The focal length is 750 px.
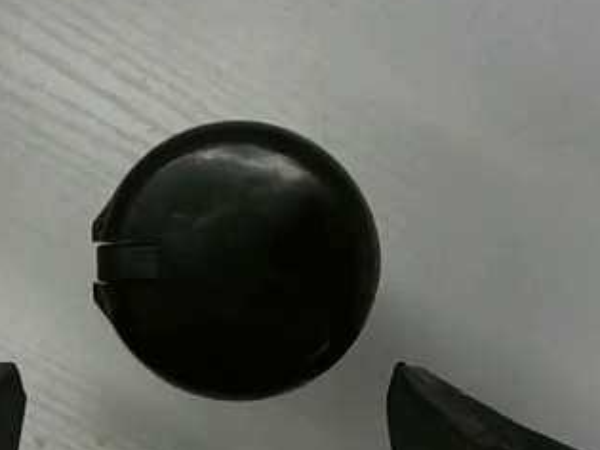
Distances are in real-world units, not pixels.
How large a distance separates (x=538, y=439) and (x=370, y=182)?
117 mm

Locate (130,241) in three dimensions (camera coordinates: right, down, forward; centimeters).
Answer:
(-2.4, 0.2, 10.3)

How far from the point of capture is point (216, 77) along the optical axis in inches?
8.26

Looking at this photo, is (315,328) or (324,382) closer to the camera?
(315,328)

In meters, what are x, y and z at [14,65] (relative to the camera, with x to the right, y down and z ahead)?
(-0.080, -0.045, 0.205)

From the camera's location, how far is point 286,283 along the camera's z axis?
104mm

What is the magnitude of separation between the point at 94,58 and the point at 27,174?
1.47 inches

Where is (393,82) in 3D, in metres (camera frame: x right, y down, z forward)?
(0.025, -0.039, 0.214)

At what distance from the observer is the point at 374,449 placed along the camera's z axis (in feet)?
0.689

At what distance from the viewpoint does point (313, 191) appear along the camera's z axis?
0.341ft

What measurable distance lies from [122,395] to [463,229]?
0.345 feet

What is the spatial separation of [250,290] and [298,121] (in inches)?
4.50

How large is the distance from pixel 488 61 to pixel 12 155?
13.4 centimetres

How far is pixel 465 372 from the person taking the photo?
21.3 cm

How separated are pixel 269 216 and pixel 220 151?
0.011m

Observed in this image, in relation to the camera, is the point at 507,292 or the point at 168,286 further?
the point at 507,292

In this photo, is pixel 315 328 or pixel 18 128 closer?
pixel 315 328

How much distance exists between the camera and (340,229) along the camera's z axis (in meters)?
0.104

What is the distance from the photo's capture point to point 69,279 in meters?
0.204

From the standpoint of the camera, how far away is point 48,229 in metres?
0.204

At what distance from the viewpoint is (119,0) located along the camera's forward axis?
20.8 centimetres
